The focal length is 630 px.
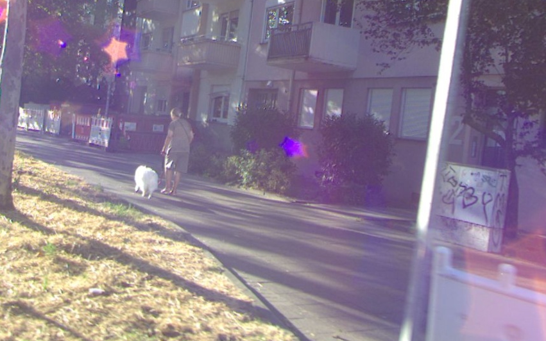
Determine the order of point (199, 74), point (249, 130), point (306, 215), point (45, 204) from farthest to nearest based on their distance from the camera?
point (199, 74), point (249, 130), point (306, 215), point (45, 204)

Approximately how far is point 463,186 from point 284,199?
441 cm

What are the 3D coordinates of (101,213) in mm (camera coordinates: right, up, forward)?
(-2249, -550, 8122)

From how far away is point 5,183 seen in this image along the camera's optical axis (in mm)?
6567

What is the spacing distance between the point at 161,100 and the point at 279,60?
15.0 metres

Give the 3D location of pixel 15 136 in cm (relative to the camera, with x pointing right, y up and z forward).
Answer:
(-281, 34, 658)

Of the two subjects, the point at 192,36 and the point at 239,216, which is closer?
the point at 239,216

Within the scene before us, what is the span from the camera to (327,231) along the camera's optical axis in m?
9.56

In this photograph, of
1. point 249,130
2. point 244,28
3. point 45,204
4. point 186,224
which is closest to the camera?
point 45,204

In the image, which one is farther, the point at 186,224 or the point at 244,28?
the point at 244,28

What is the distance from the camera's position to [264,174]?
14.1 m

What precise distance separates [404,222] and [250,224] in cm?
340

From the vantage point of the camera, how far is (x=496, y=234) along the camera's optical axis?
30.6 feet

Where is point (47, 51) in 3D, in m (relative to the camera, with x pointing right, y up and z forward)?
(-11.42, 5.77, 30.54)

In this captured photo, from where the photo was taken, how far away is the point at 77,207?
826cm

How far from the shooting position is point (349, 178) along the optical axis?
14.5 m

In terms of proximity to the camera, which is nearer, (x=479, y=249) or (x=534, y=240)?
(x=479, y=249)

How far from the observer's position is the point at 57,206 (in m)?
7.81

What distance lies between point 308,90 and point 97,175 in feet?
28.8

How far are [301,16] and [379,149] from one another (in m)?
7.35

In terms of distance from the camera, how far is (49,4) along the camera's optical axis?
34.4 metres

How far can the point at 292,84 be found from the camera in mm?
20545

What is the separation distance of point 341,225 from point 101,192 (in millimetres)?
3816
